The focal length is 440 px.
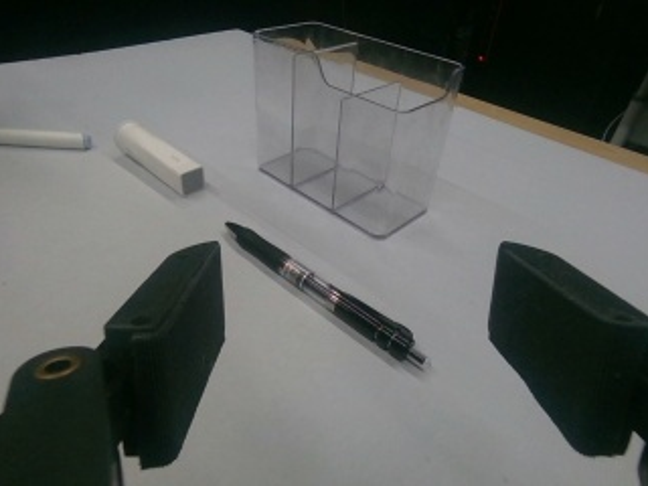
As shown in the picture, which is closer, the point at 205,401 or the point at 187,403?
the point at 187,403

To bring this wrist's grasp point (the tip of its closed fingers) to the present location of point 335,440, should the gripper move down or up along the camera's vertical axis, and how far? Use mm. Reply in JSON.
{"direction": "down", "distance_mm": 73}

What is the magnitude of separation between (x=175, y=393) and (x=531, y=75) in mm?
2130

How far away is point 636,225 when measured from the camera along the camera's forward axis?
1.068 feet

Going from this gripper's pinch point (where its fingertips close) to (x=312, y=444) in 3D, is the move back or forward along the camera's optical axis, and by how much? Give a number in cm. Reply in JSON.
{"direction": "forward", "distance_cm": 6.2}

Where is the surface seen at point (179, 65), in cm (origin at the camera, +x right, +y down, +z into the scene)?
(-18.0, -22.1, 54.1)

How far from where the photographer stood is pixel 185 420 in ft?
0.25

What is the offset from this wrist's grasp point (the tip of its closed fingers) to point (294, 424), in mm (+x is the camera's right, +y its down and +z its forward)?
(-18, 68, 68)

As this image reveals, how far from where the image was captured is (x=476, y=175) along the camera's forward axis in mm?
367

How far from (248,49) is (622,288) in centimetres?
54.6

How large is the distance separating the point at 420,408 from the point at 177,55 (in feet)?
1.79

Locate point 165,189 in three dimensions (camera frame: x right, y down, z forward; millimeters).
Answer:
(-115, -39, 314)

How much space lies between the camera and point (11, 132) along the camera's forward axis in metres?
0.34

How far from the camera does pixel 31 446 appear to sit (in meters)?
0.05

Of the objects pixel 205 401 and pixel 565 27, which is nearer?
pixel 205 401

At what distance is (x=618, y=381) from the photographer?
0.226ft

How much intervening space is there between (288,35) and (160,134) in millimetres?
151

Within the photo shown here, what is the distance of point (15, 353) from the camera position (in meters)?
0.20

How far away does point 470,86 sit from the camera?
83.07 inches

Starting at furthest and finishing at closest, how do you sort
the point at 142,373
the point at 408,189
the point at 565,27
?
the point at 565,27 → the point at 408,189 → the point at 142,373

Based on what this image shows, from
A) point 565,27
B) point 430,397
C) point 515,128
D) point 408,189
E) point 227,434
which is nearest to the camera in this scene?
point 227,434

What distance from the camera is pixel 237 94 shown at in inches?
18.82

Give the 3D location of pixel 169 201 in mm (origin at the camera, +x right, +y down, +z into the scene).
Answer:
(-108, -29, 303)

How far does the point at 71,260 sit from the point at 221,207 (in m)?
0.10

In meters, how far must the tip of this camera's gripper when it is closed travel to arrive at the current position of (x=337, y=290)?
0.12

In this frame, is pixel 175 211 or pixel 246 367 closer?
pixel 246 367

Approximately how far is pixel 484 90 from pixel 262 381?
220.6 cm
